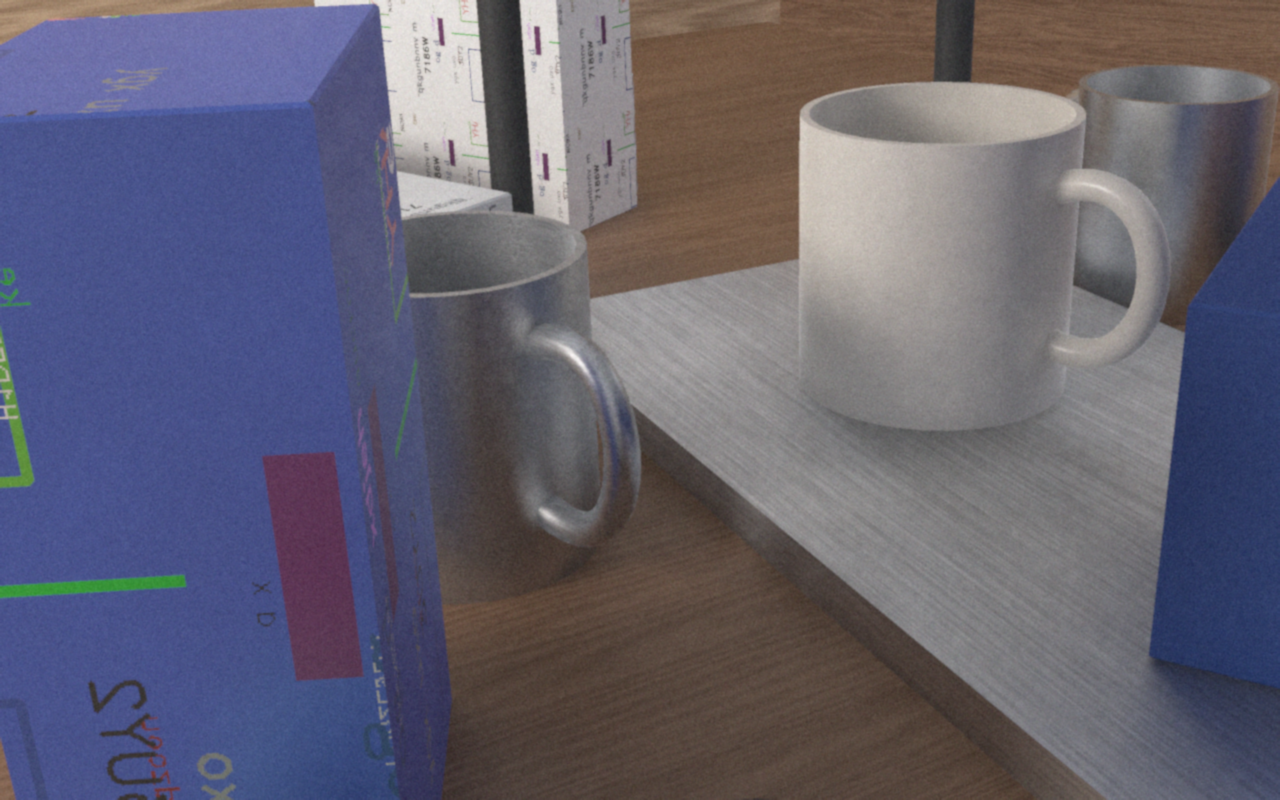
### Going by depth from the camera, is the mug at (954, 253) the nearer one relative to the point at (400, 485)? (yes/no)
no

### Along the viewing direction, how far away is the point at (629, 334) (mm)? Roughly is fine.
583 mm.

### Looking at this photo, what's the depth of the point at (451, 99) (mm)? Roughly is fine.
764 mm.

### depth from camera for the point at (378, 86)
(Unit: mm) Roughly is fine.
The camera is 310 mm from the point at (378, 86).

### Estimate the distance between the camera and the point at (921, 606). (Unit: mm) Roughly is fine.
The camera is 394 mm from the point at (921, 606).

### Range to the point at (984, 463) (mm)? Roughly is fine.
469 mm.

